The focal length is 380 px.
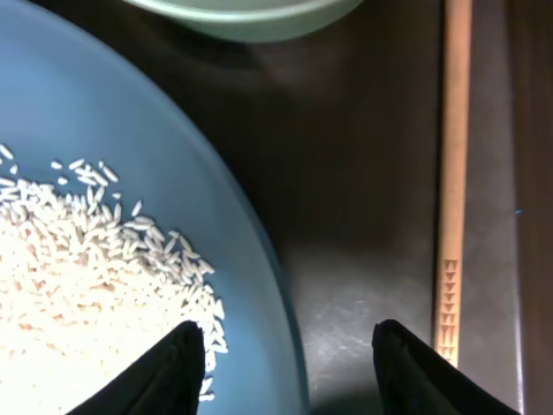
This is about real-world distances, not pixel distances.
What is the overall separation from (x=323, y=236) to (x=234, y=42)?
73mm

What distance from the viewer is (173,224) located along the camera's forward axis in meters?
0.126

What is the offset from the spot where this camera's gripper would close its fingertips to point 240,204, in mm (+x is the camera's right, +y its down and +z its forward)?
(-12, -35, 17)

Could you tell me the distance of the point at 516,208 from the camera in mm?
122

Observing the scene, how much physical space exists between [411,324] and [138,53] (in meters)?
0.133

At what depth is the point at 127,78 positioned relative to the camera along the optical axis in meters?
0.109

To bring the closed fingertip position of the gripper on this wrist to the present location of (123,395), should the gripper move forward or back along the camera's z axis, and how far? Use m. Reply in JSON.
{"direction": "back", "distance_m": 0.035}

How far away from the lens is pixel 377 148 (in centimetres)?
12.5

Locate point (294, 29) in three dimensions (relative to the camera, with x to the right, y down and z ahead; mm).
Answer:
(5, -53, 111)

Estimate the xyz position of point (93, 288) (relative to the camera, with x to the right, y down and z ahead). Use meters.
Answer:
(-0.063, 0.028, 0.131)

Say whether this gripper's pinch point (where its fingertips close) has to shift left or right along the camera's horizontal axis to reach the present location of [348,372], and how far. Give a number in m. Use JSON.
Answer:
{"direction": "right", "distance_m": 0.024}

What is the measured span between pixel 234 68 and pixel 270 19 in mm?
36

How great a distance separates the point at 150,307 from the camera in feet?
0.427

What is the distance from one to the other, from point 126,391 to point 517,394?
13.3 centimetres

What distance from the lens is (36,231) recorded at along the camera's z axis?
5.13 inches

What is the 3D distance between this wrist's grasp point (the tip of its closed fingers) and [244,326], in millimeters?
32

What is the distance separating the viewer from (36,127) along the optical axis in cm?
12.6

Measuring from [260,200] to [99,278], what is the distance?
6.2 cm

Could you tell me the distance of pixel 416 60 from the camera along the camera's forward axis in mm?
121

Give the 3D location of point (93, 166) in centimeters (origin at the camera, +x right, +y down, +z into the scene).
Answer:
(-6.2, -1.4, 12.8)

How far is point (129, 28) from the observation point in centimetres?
12.9

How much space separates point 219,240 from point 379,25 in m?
0.087
